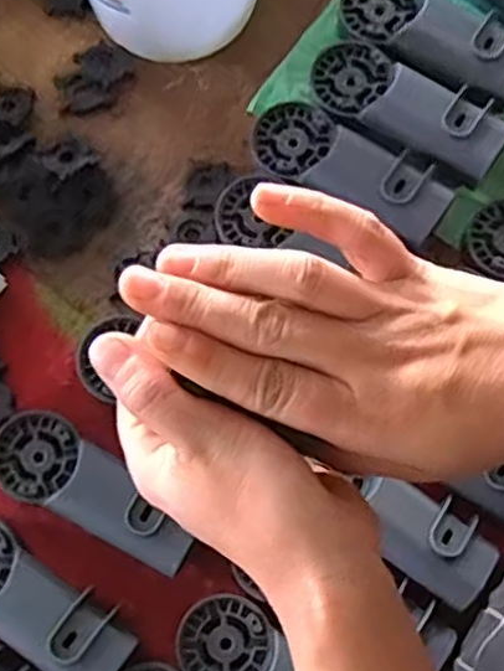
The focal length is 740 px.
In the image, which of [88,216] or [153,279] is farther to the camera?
[88,216]

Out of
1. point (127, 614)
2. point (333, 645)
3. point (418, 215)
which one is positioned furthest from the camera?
point (418, 215)

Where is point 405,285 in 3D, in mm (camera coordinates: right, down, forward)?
(54, -17, 268)

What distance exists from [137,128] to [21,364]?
21.7 cm

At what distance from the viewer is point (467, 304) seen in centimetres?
26.4

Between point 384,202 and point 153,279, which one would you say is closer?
point 153,279

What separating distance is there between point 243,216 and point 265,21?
0.610 ft

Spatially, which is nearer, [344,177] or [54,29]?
[344,177]

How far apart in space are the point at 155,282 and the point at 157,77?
1.473 ft

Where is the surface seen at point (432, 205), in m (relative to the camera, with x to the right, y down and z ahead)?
(0.135, -0.095, 0.572)

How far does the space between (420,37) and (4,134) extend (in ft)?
1.11

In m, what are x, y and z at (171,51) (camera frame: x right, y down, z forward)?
(-0.065, -0.227, 0.637)

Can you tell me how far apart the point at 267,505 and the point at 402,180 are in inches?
15.19

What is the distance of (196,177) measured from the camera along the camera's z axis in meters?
0.62

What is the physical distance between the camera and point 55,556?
52.5cm

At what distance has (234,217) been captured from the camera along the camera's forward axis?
591 millimetres

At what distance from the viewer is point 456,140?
1.906ft

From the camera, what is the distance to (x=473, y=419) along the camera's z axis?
0.828 feet

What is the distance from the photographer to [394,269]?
26.6 cm

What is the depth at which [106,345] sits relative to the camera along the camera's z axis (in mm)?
258

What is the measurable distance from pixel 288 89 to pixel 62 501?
1.240ft

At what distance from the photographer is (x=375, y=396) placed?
9.82 inches

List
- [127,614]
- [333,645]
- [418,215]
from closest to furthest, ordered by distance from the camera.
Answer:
[333,645] → [127,614] → [418,215]
